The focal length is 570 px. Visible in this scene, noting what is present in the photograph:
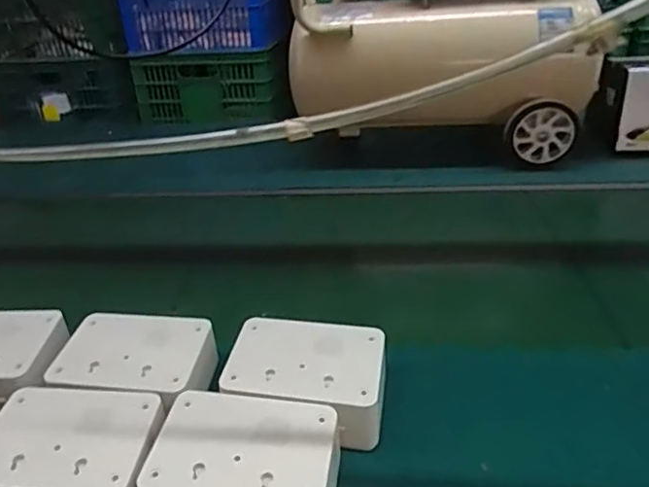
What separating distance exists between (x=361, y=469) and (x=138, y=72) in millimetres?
1413

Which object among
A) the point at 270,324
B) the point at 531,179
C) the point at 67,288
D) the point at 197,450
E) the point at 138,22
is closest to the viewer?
the point at 197,450

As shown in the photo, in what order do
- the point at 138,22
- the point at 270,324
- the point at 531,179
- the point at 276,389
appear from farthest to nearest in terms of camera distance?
the point at 138,22, the point at 531,179, the point at 270,324, the point at 276,389

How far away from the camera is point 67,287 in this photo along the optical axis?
0.819m

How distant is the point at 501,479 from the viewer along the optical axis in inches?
18.68

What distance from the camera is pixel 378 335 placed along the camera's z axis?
548 mm

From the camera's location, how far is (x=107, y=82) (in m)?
1.593

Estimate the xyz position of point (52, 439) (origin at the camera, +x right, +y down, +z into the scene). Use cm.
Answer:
(-22.0, 15.8, 44.8)

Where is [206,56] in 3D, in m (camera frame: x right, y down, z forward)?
(-0.338, -0.531, 1.586)

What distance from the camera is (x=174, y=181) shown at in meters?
1.011

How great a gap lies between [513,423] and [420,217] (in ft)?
1.674

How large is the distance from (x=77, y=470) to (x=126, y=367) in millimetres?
111

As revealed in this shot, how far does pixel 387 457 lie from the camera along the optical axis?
0.494 metres

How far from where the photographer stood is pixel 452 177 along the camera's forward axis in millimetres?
979

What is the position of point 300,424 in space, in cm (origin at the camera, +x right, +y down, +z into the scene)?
(-2.0, 14.3, 46.0)

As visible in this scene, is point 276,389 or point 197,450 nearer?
point 197,450

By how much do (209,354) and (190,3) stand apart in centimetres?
127.0

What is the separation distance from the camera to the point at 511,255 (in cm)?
80.1

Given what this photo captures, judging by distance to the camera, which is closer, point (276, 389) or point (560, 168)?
point (276, 389)

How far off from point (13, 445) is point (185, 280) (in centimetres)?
41.2

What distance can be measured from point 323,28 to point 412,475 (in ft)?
2.448

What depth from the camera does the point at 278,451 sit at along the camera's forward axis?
17.29 inches

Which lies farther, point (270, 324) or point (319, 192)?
point (319, 192)
